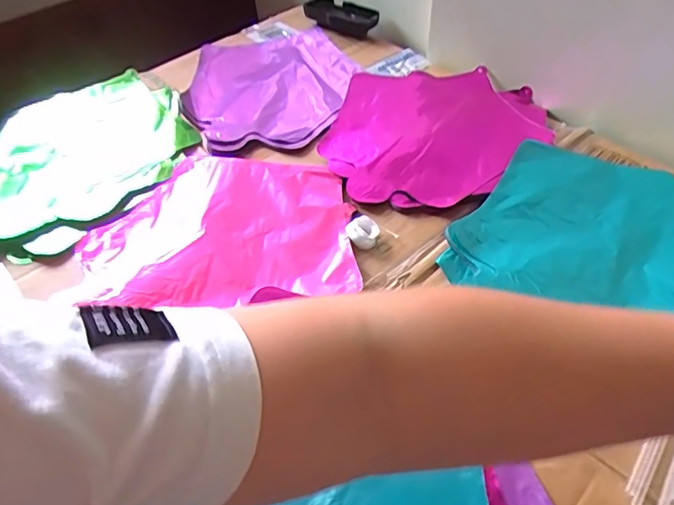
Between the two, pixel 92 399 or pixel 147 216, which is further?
pixel 147 216

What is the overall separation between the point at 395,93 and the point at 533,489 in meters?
0.478

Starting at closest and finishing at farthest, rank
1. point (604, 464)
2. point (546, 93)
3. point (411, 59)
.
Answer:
point (604, 464), point (546, 93), point (411, 59)

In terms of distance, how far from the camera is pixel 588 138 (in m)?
0.566

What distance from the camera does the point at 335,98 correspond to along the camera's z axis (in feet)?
2.071

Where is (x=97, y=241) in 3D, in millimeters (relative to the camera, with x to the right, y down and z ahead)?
(-220, -10, 466)

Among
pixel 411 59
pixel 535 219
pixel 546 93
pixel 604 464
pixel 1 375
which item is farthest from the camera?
pixel 411 59

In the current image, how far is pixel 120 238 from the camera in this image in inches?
18.38

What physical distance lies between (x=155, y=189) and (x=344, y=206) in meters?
0.192

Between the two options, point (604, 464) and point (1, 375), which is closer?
point (1, 375)

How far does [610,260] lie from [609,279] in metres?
0.021

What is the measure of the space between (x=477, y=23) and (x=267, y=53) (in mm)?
288

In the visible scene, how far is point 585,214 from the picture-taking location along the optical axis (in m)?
0.471

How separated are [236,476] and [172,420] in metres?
0.035

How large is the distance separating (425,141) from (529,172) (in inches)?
4.56

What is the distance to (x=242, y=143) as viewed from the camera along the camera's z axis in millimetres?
564

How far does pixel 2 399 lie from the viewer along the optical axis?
144mm

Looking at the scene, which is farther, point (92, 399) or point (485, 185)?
point (485, 185)

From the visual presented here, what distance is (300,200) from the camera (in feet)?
1.605

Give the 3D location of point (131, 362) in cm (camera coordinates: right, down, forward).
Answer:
(-6.9, 3.7, 17.0)

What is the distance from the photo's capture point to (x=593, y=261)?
1.403 feet

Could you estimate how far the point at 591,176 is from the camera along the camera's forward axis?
0.500 metres

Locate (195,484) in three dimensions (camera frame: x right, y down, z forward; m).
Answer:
(-0.048, 0.079, 0.173)
